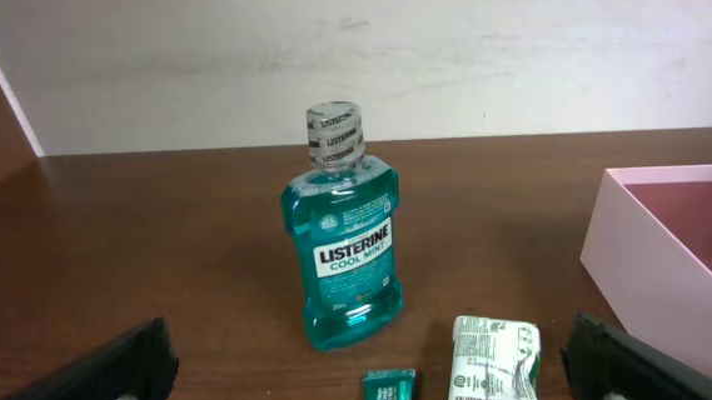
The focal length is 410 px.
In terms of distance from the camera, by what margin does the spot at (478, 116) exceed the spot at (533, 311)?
~283 mm
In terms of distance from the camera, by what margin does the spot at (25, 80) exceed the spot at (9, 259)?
~173 mm
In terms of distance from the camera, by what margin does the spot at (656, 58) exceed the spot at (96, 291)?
~161 mm
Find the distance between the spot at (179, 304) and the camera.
~353 mm
